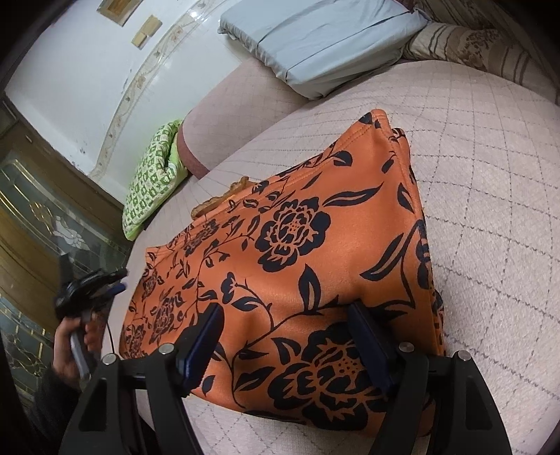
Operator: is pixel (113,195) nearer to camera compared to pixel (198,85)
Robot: no
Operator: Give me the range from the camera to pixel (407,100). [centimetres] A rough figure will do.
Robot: about 20 centimetres
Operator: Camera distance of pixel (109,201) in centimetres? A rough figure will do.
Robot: about 109 centimetres
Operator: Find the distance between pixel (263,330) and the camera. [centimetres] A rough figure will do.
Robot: about 12 centimetres
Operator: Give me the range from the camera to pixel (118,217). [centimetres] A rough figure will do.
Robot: about 113 centimetres
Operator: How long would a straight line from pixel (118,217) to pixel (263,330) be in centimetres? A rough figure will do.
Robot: about 147 centimetres
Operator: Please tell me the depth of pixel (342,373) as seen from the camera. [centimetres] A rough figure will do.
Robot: about 9 centimetres
